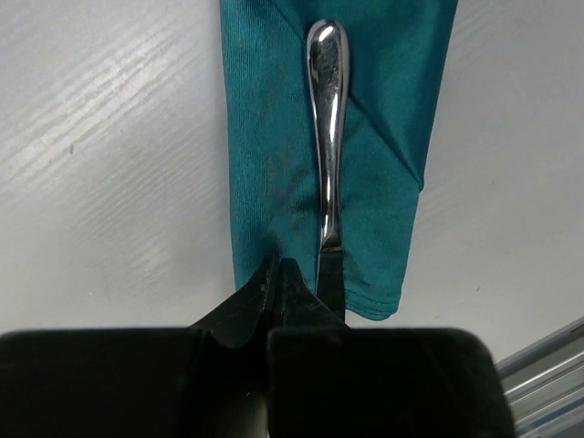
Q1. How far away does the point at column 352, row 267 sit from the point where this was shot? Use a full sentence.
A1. From where the picture was taken, the point at column 352, row 267 is about 18.5 centimetres away.

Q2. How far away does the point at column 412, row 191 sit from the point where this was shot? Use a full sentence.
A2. From where the picture was taken, the point at column 412, row 191 is about 17.2 centimetres away.

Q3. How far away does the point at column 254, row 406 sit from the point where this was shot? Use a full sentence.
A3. From where the picture was taken, the point at column 254, row 406 is about 6.3 centimetres away.

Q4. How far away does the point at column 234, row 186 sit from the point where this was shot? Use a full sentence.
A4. From where the picture was taken, the point at column 234, row 186 is about 15.5 centimetres away.

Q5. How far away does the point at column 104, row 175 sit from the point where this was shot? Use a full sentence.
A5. From where the picture was taken, the point at column 104, row 175 is about 15.0 centimetres away.

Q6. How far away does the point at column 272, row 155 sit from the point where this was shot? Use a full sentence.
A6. From where the picture was taken, the point at column 272, row 155 is about 15.5 centimetres away.

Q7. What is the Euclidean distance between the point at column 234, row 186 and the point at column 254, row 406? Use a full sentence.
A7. A straight line from the point at column 234, row 186 to the point at column 254, row 406 would be 10.6 centimetres long.

